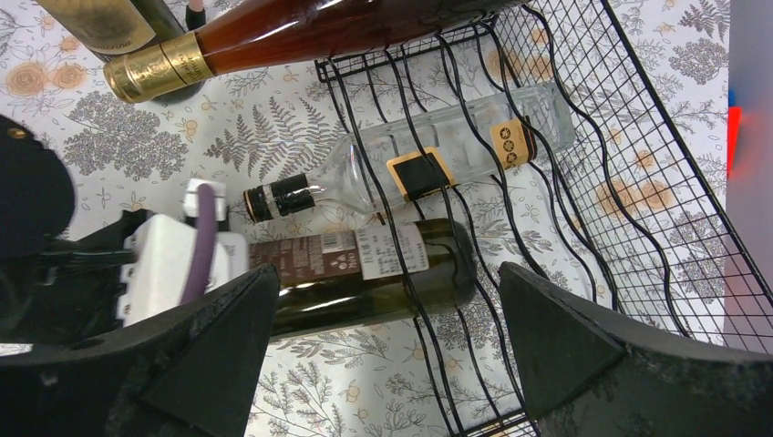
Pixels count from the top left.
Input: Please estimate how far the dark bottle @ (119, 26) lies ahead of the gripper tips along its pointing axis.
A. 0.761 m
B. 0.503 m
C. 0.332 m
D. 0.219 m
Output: D. 0.219 m
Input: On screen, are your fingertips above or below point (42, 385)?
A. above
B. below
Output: A. above
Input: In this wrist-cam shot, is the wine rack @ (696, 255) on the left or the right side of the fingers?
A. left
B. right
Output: B. right
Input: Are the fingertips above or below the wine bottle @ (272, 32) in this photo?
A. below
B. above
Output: A. below
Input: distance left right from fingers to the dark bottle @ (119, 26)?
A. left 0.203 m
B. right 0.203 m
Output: A. left 0.203 m
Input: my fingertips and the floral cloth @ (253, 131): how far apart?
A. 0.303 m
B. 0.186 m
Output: A. 0.303 m
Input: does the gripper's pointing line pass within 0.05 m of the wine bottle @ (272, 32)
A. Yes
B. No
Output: B. No
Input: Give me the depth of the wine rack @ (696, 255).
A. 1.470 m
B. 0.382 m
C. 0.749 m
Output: B. 0.382 m
